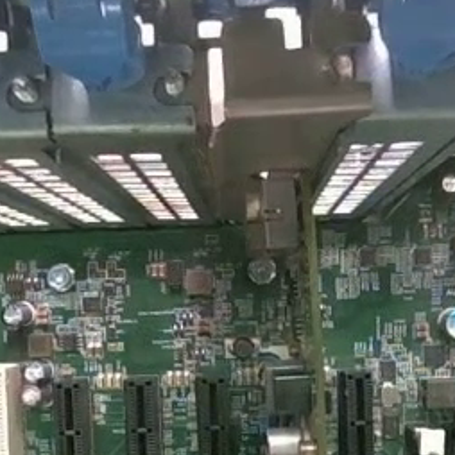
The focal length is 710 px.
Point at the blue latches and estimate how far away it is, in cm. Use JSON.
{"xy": [85, 15], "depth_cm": 8.2}
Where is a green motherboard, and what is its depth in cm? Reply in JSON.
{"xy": [176, 303], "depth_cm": 20.6}
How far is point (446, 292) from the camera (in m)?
0.205
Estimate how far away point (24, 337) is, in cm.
20.7
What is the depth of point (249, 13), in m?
0.093
